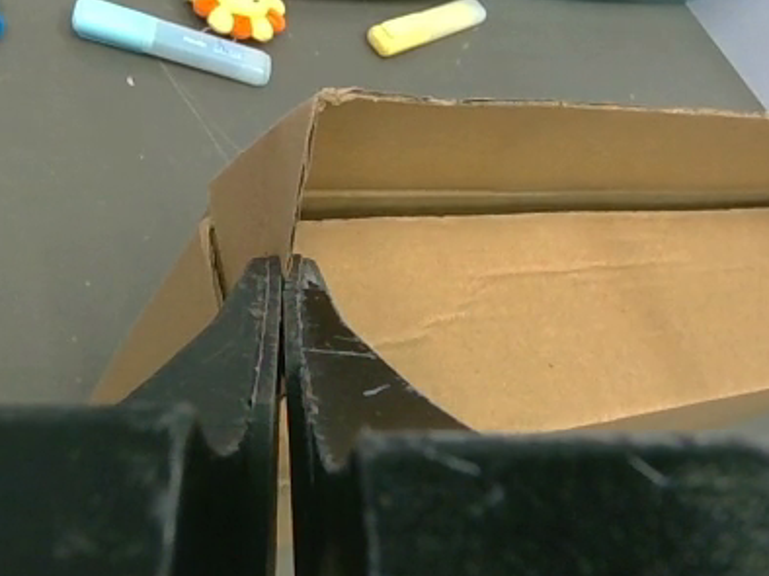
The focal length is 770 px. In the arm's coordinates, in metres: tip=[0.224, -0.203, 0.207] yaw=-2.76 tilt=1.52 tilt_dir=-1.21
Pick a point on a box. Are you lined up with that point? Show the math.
Box: at (557, 266)
Going straight down, the gripper lands at: (99, 515)
Offset right in the picture ≈ 0.092 m
Offset up in the picture ≈ 0.035 m
Picture right, in the arm's axes = (cos(yaw), sin(yaw)) = (cos(-2.76), sin(-2.76)) = (-0.928, -0.372)
Picture up, in the arm's axes = (-sin(yaw), cos(yaw)) = (0.372, -0.928)
Move = offset right × picture right + offset up × picture up = 0.092 × (-0.928, -0.372) + 0.035 × (0.372, -0.928) = (-0.072, -0.067) m
Target = tip + move = (0.224, -0.203) + (-0.072, -0.067) = (0.152, -0.270) m
Distance to move = √((-0.072)² + (-0.067)²) = 0.098 m
Lined up (within 0.02 m)? 0.098 ≥ 0.02, so no
